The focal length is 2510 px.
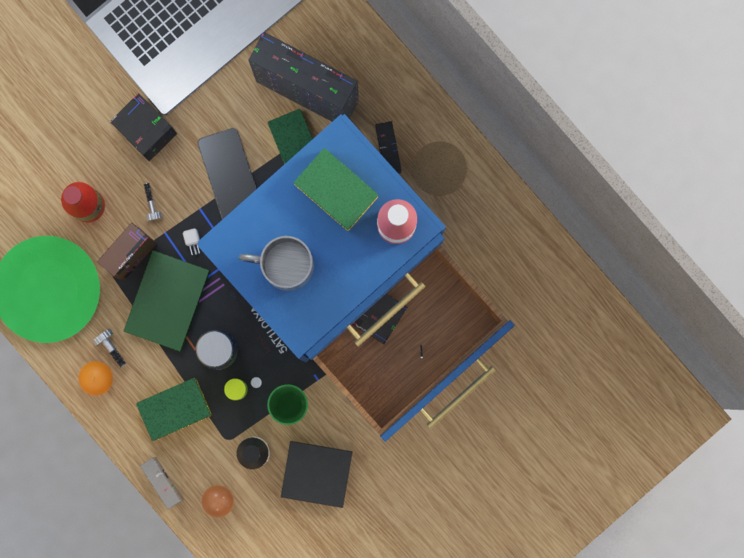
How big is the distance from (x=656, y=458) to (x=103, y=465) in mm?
1236

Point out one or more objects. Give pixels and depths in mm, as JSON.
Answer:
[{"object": "charger", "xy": [192, 239], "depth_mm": 4370}, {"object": "box", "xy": [303, 78], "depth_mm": 4125}]

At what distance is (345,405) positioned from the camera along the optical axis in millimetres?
4391

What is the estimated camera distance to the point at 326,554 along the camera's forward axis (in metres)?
4.379

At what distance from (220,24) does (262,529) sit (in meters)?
0.886

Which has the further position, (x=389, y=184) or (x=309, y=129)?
(x=309, y=129)

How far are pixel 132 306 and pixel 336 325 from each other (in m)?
0.563

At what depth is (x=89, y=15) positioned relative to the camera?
440.3cm

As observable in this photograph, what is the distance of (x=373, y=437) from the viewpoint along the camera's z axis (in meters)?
4.388

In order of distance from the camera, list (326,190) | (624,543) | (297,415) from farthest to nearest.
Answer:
(624,543)
(297,415)
(326,190)

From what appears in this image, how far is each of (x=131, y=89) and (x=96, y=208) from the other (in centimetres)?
24.4

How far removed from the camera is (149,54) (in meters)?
4.406

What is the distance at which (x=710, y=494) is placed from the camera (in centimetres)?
505.5

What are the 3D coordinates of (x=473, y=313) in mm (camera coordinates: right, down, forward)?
(171, 58, 4237)

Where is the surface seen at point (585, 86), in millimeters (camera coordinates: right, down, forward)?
(432, -391, 5093)

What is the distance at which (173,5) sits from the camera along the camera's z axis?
14.469 feet

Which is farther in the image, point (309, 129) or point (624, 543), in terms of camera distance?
point (624, 543)

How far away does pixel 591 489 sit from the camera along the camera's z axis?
4.384 metres
